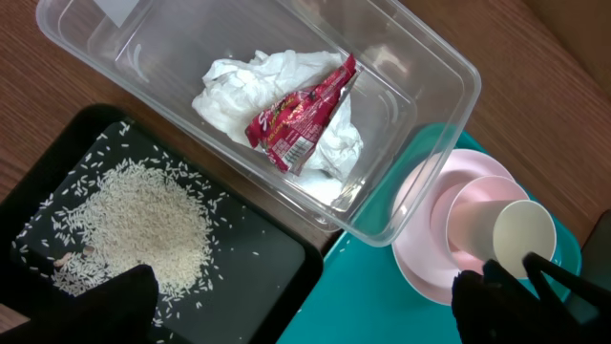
Is point (196,37) less than 0.8 metres away from where the picture was taken? Answer yes or no.

Yes.

Point (508,164): more than 0.3 metres from the lens or not? Answer yes or no.

Yes.

Find the distance between the rice near (135,220) and the camera. Measure in m.

0.312

Can you measure the napkin near (240,87) to the rice near (135,220), in m?

0.171

Please verify whether the lens is less than 0.2 metres from the napkin near (240,87). Answer yes or no.

No.

Which would the camera see as farther away: point (122,57) or point (37,14)?

point (122,57)

How far does point (327,288) lie from the point of view of this shot, in m?

0.354

From where this photo was taken, how far away is point (228,270), in m?

0.331

